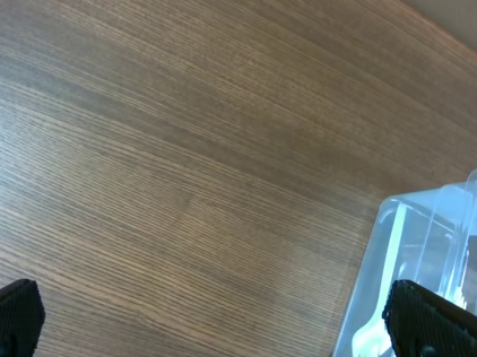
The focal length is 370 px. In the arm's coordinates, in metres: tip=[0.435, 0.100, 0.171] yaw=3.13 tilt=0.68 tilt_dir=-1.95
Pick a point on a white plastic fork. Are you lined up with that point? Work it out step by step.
White plastic fork: pixel (371, 340)
Spot straight below the gripper: (145, 255)
Gap right in the image ≈ 0.195 m
Gap up in the image ≈ -0.073 m
Image right, in the arm's axes = (cos(yaw), sin(yaw)) = (cos(3.13), sin(3.13)) = (-1.000, 0.012)
Image up, in the arm's axes = (-sin(yaw), cos(yaw)) = (-0.012, -1.000)
Move = gap right × image right + gap up × image up = 0.195 × (-1.000, 0.012) + (-0.073) × (-0.012, -1.000) = (-0.194, 0.075) m
Target = tip + move = (0.435, 0.100) + (-0.194, 0.075) = (0.241, 0.175) m
Length of the move = √((-0.194)² + 0.075²) = 0.208 m
Lined up (within 0.02 m)? 0.208 ≥ 0.02, so no
